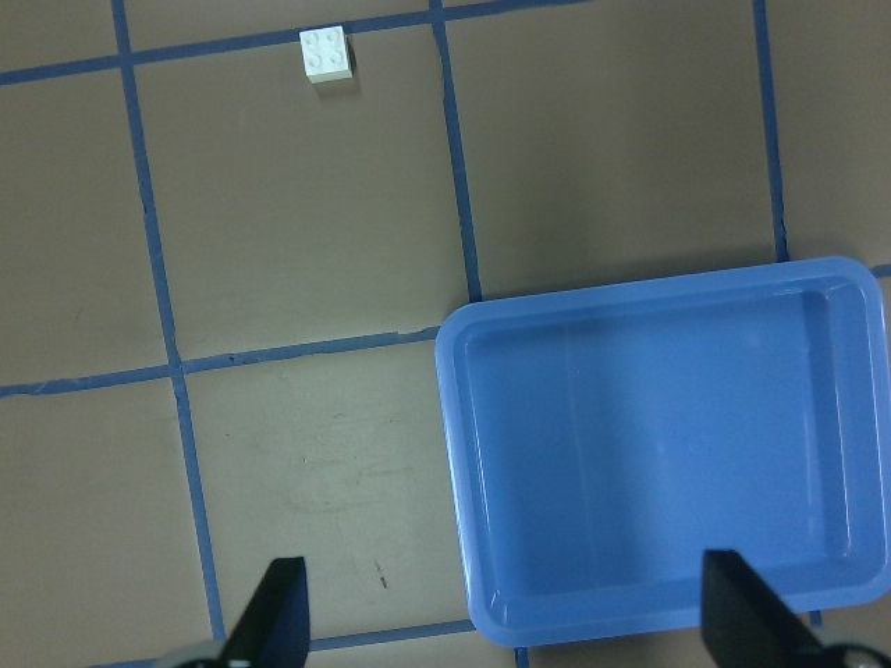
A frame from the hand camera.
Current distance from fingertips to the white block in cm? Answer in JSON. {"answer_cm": 42.2}
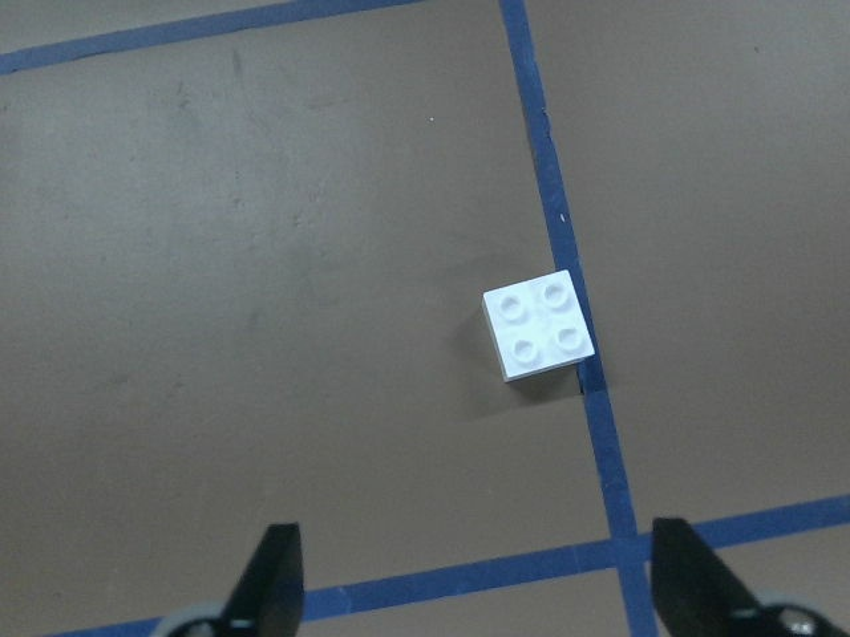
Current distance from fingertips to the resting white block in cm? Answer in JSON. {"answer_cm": 8.5}
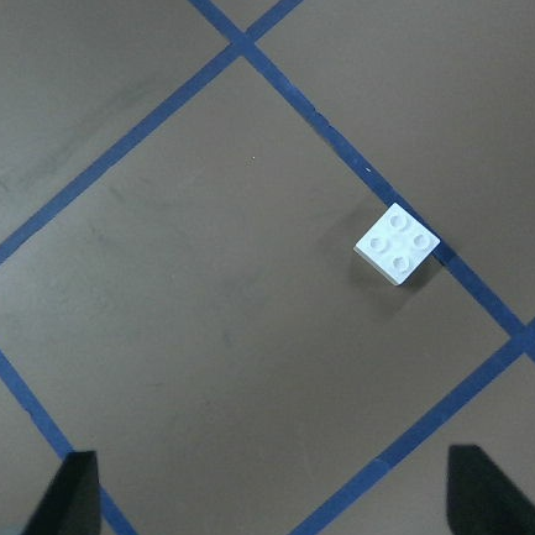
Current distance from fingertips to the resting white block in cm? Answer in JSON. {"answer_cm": 17.8}
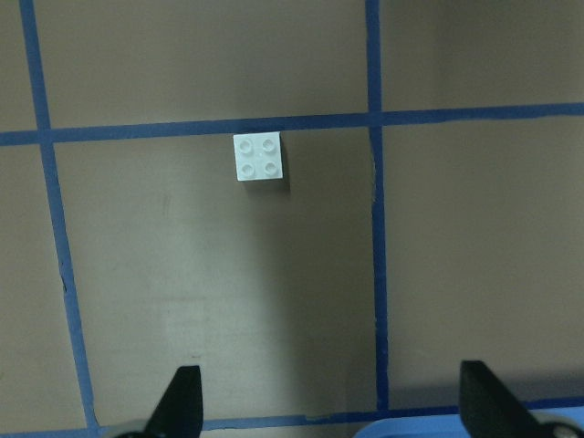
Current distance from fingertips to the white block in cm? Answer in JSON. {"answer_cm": 17.3}
